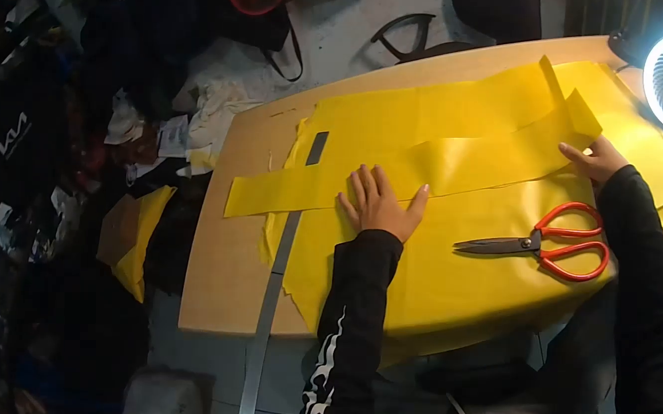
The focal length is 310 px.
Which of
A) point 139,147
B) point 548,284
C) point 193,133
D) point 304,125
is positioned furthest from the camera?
point 139,147

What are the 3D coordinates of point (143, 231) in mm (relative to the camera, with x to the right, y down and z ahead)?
(-868, 123, 1206)

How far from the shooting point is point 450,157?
45.4 cm

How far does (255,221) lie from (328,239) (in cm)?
16.0

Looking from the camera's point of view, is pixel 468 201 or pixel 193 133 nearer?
pixel 468 201

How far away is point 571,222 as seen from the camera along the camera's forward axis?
0.32m

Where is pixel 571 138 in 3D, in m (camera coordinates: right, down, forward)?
(0.356, -0.099, 0.345)

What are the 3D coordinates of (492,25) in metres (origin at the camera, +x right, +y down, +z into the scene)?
(0.587, -0.696, 0.891)

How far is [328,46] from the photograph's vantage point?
126.5 centimetres

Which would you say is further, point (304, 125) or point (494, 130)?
point (304, 125)

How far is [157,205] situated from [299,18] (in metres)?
1.05

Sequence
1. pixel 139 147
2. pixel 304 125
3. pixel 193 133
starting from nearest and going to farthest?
pixel 304 125, pixel 193 133, pixel 139 147

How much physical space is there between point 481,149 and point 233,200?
0.48 m

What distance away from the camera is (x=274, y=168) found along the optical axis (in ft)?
2.00

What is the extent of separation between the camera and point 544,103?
1.308 ft

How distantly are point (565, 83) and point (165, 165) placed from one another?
175.0 centimetres

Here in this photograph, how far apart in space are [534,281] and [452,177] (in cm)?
20.1

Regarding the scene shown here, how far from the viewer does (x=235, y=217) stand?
1.898ft

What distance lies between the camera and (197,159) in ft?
4.72

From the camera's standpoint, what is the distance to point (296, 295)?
1.439 feet

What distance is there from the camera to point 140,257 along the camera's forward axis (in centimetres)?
117.3

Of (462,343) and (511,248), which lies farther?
(462,343)

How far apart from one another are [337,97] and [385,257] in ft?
1.42
